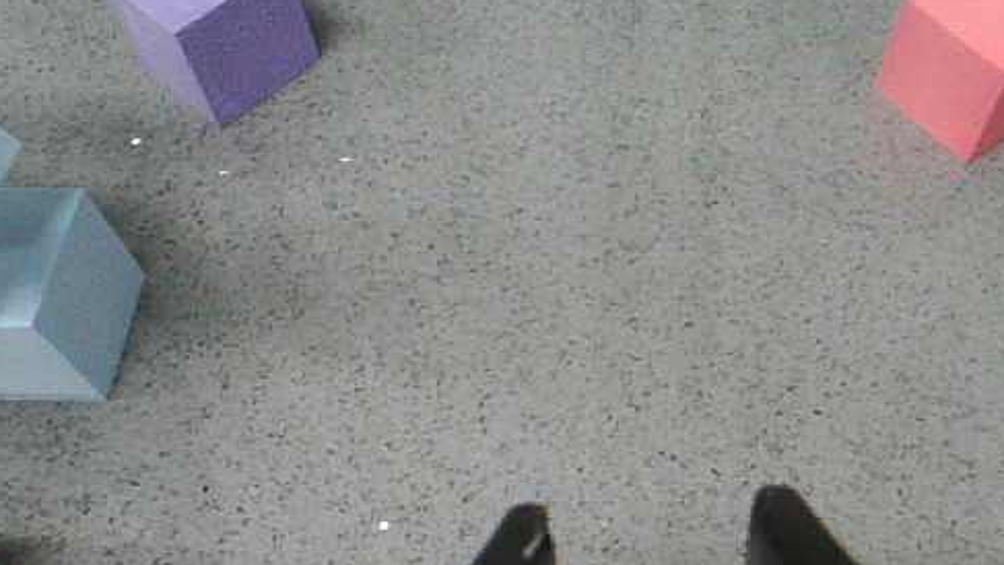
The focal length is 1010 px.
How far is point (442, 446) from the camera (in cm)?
39.5
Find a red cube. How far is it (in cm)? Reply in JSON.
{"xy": [988, 40], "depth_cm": 43.9}
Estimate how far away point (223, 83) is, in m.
0.46
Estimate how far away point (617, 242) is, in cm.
44.9
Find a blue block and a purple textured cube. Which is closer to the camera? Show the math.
Blue block: pixel (67, 283), depth ~ 36.9 cm
Purple textured cube: pixel (205, 1), depth ~ 43.3 cm
Depths: 36.9 < 43.3
Answer: blue block
